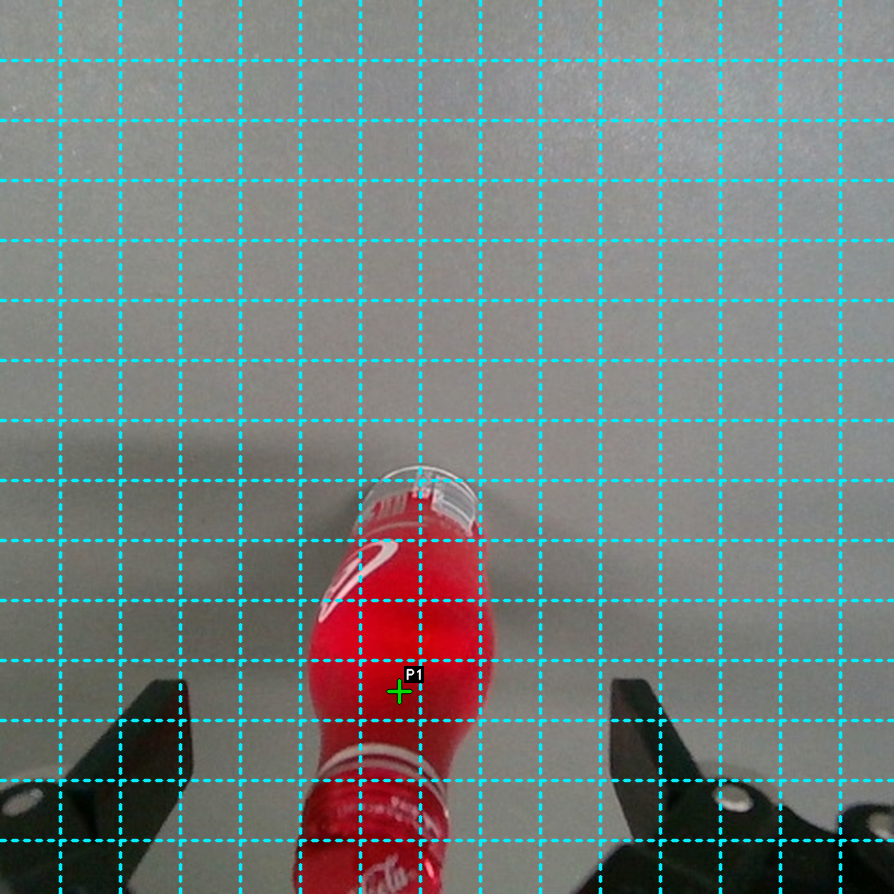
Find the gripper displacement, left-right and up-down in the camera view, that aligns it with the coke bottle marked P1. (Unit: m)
0.002 right, 0.006 up
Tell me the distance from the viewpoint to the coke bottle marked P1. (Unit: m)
0.144
